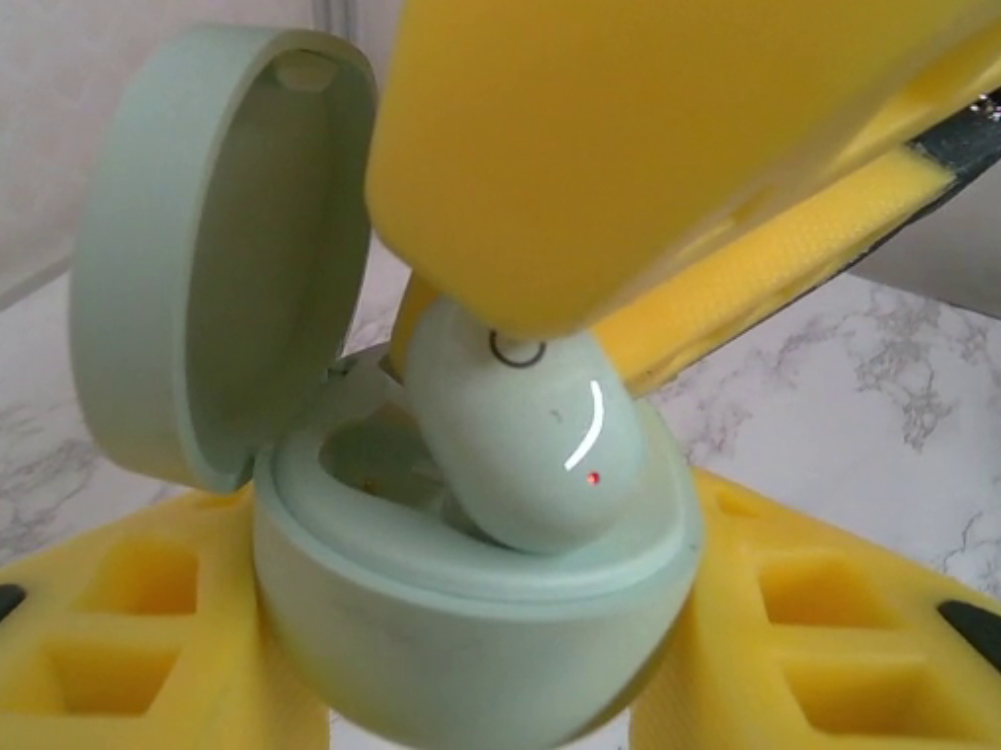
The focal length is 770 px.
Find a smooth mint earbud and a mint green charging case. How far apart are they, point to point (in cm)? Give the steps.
Smooth mint earbud: pixel (530, 429), depth ≈ 5.5 cm
Mint green charging case: pixel (224, 237), depth ≈ 7.1 cm
Difference in the image plane ≈ 3.0 cm
Depth difference = 7.1 - 5.5 = 1.6 cm
Total distance = sqrt(difference in the image plane^2 + depth difference^2) = sqrt(3.0^2 + 1.6^2) = 3.4 cm
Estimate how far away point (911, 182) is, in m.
0.082
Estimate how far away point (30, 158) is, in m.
0.577
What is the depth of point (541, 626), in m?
0.051
